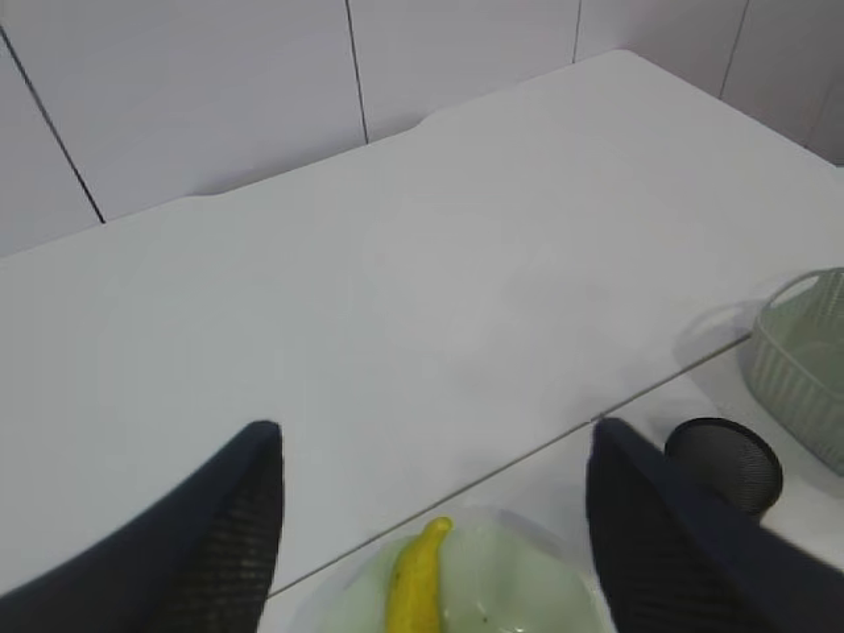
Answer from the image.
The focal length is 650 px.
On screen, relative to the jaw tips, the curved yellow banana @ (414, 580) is lower.
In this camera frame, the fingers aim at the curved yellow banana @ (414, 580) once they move down.
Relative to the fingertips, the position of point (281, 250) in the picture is higher.
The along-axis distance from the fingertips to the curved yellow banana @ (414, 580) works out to 11 inches.
